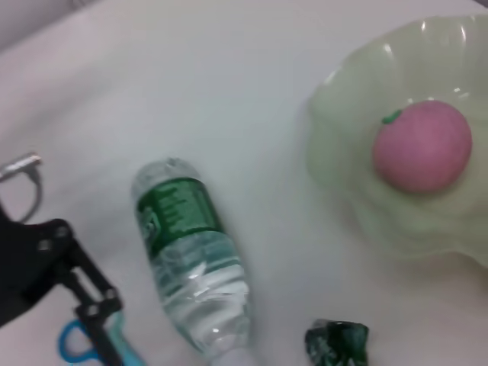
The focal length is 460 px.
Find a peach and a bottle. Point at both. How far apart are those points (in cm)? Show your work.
Peach: pixel (422, 145), depth ≈ 30.8 cm
Bottle: pixel (191, 263), depth ≈ 29.7 cm
Offset in the image plane ≈ 17.0 cm
Depth offset = 30.8 - 29.7 = 1.1 cm
Total distance = sqrt(offset in the image plane^2 + depth offset^2) = sqrt(17.0^2 + 1.1^2) = 17.0 cm
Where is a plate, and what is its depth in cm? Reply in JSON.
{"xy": [344, 153], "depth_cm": 34.9}
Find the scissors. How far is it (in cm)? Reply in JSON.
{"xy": [77, 342], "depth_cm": 34.3}
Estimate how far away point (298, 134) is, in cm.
41.0
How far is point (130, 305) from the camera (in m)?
0.353
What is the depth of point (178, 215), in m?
0.319
